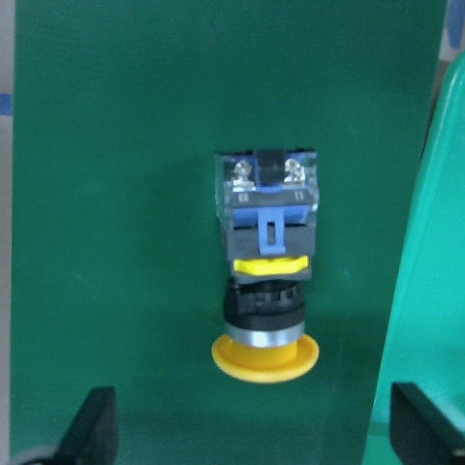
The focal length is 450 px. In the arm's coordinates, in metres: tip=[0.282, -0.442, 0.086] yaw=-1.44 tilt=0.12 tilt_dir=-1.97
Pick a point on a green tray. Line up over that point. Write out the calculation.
Green tray: pixel (452, 343)
Where the gripper would land: (240, 366)
Error right in the picture ≈ 0.138 m
Error up in the picture ≈ -0.029 m, after correcting for the viewing angle (in raw pixels, the point is above the landing spot)
Picture right, in the arm's axes = (cos(yaw), sin(yaw)) = (cos(-1.44), sin(-1.44)) = (0.130, -0.991)
Picture up, in the arm's axes = (-sin(yaw), cos(yaw)) = (0.991, 0.130)
Move = error right × picture right + error up × picture up = 0.138 × (0.130, -0.991) + (-0.029) × (0.991, 0.130) = (-0.011, -0.141) m
Goal = tip + move = (0.282, -0.442) + (-0.011, -0.141) = (0.271, -0.583) m
Distance to move = √((-0.011)² + (-0.141)²) = 0.141 m
Lined up to begin with (within 0.02 m)? 0.141 ≥ 0.02, so no
